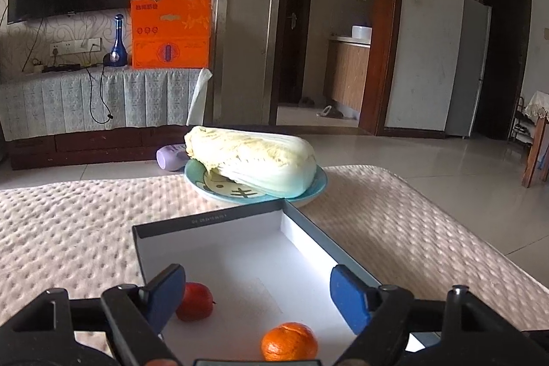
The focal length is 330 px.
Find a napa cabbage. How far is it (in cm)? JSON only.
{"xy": [254, 163], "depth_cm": 43.4}
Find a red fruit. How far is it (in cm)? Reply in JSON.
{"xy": [194, 302], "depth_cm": 24.5}
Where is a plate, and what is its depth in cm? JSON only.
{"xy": [316, 187], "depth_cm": 45.0}
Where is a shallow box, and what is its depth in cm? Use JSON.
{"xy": [206, 222], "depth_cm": 34.1}
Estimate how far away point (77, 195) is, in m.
0.428
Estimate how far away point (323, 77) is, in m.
3.504
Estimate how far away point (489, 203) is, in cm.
173.0
